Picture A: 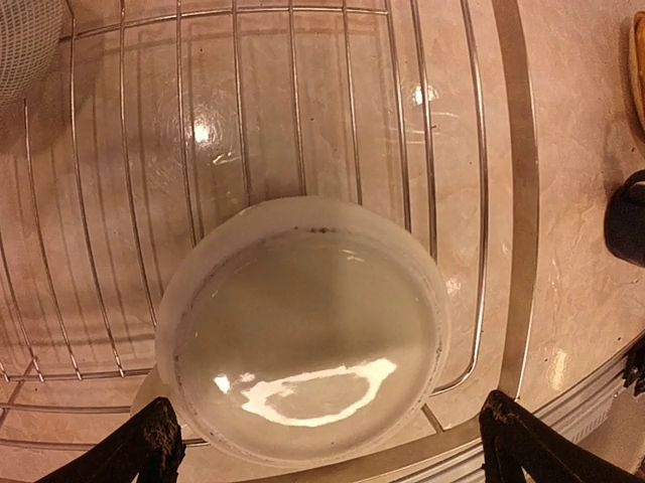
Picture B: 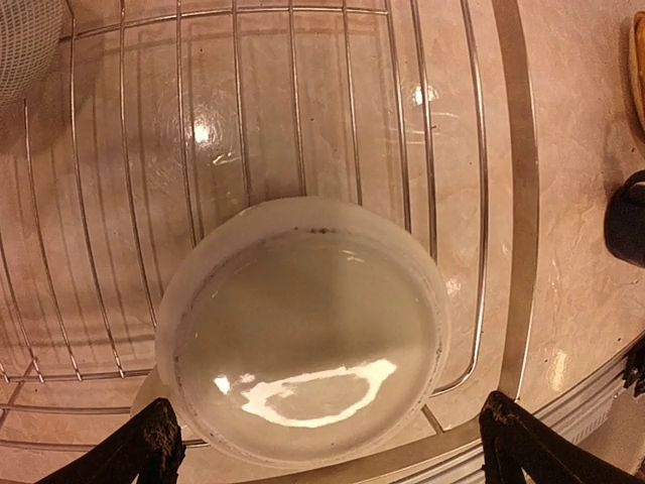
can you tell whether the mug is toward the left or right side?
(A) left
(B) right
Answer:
(B) right
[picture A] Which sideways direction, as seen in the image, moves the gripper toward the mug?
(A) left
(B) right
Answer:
(B) right
